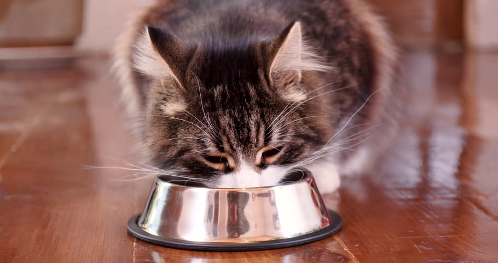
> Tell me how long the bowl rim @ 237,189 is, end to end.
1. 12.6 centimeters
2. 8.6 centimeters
1
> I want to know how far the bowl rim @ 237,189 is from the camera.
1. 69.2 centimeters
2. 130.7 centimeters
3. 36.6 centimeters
1
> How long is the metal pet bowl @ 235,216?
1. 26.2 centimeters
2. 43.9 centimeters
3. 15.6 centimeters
3
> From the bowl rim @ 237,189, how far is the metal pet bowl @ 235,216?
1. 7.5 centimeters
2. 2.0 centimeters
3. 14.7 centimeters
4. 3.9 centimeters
2
